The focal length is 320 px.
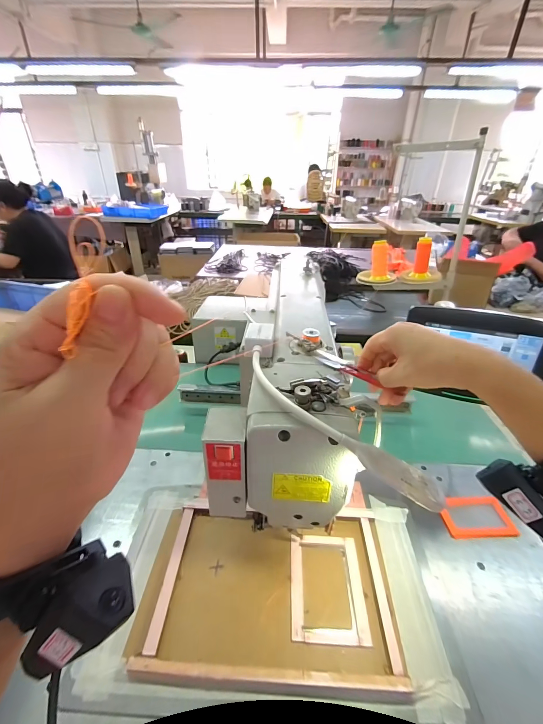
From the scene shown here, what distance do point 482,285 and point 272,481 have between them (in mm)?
1355

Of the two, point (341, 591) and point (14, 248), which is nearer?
point (341, 591)

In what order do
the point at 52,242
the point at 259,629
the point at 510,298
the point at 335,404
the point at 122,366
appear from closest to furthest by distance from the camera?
the point at 122,366 < the point at 335,404 < the point at 259,629 < the point at 510,298 < the point at 52,242

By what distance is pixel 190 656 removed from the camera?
0.346 metres

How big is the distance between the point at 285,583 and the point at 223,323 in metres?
0.583

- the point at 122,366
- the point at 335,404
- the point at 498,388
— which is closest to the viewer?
the point at 122,366

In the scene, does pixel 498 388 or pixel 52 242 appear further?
pixel 52 242

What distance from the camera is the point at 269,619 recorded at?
1.253 ft

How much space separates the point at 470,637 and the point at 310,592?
19.2cm

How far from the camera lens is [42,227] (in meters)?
1.735

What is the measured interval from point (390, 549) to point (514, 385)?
1.046ft

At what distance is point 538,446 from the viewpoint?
25.6cm

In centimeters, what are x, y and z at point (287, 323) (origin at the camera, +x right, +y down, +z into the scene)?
(2.6, -6.3, 51.5)

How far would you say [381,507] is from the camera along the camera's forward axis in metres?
0.510

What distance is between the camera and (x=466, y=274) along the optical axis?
51.14 inches

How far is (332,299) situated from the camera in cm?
149.2

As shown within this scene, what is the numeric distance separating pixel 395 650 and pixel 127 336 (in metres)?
0.443

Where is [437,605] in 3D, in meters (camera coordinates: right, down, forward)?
(0.210, 0.308, 0.400)

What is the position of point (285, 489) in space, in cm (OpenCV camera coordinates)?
(1.5, 13.4, 33.2)

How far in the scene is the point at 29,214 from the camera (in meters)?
1.630

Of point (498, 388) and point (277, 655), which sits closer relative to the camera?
point (498, 388)

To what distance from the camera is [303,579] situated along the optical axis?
420mm

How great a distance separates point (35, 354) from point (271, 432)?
0.211 m
